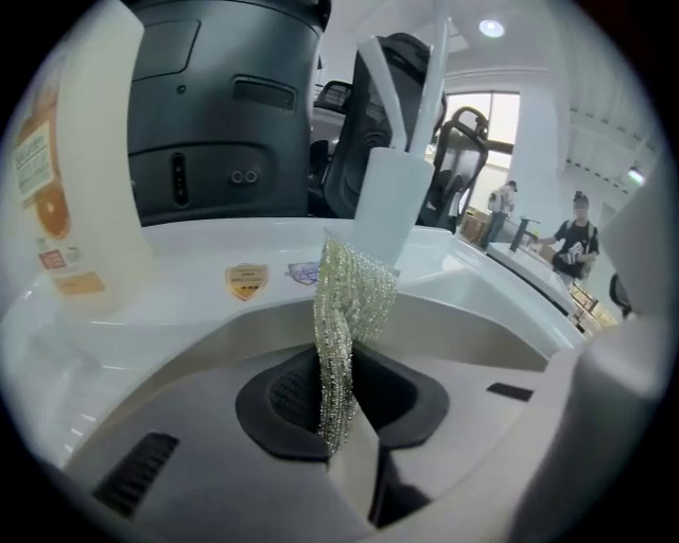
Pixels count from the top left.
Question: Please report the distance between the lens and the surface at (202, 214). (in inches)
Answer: 9 inches

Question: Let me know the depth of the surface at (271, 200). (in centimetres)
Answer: 30 centimetres

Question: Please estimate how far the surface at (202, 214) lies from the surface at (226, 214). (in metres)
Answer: 0.05 metres

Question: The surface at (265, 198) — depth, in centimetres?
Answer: 29 centimetres

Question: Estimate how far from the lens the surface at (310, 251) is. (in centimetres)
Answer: 16 centimetres

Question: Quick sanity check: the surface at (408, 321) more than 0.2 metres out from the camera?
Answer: No

